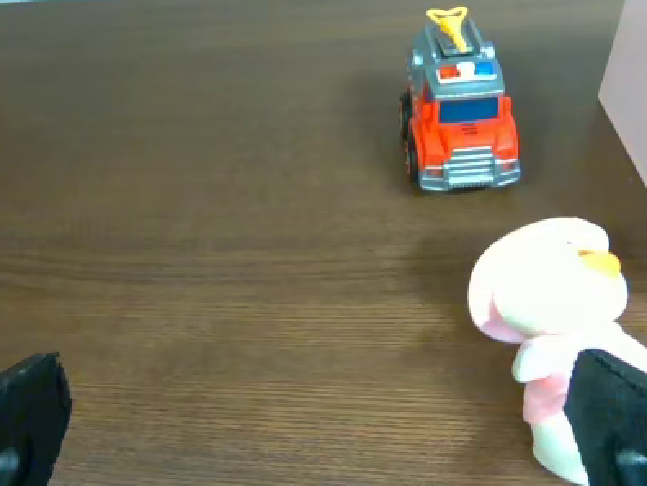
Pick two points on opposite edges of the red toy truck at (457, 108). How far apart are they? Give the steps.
Real size ≈ 11.1 cm
Opposite edges: (447, 10), (465, 187)
Size in the image = sqrt((465 - 447)^2 + (187 - 10)^2) = 178 px
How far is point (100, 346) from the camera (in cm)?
27.1
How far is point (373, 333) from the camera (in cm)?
25.8
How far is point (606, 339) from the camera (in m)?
0.205
